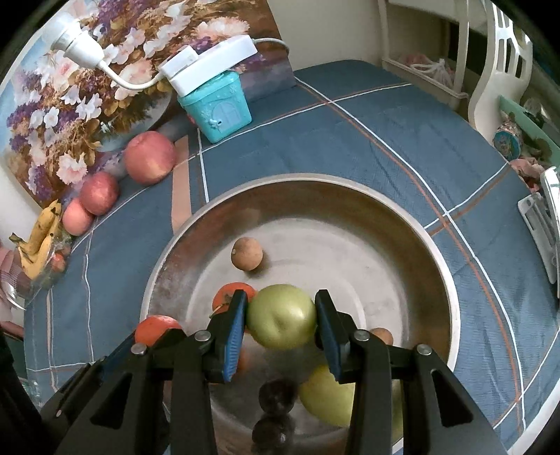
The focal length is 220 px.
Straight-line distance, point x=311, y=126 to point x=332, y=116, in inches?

1.4

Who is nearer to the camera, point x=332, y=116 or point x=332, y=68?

point x=332, y=116

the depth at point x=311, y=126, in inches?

9.1

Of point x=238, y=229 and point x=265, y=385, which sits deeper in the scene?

point x=238, y=229

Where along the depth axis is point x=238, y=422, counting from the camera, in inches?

4.6

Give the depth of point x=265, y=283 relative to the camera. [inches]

6.5

